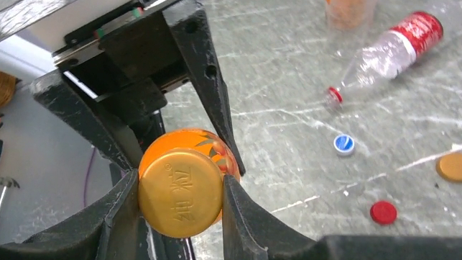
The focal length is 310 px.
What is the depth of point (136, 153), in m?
0.233
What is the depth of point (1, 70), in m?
0.456
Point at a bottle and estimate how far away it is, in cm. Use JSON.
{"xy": [431, 26], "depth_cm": 45.2}
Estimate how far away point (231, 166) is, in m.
0.178
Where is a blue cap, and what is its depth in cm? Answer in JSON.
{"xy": [344, 141], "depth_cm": 47.9}
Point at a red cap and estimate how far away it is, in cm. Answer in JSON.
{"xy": [384, 213], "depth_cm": 43.0}
